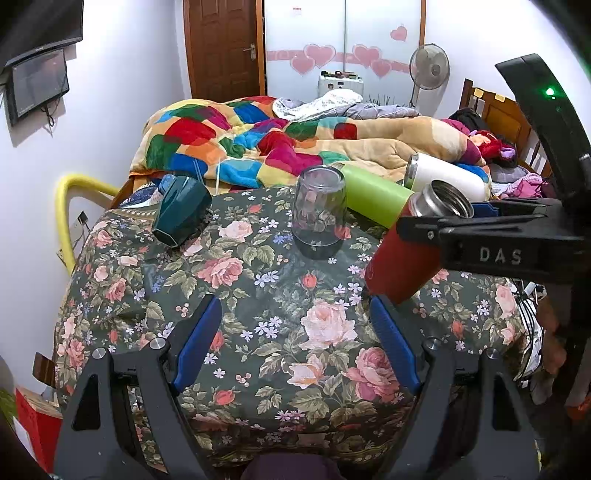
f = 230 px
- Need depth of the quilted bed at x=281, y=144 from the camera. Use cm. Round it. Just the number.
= 61
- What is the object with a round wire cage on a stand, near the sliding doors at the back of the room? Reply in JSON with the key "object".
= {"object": "fan"}
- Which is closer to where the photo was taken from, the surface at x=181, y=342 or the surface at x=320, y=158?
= surface at x=181, y=342
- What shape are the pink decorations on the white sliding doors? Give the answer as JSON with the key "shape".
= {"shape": "heart"}
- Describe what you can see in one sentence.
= Black gripper jaws with blue pads reach over a dark floral-covered surface holding several bottles and cups, with a bed under a colourful patchwork quilt behind it in a bedroom.
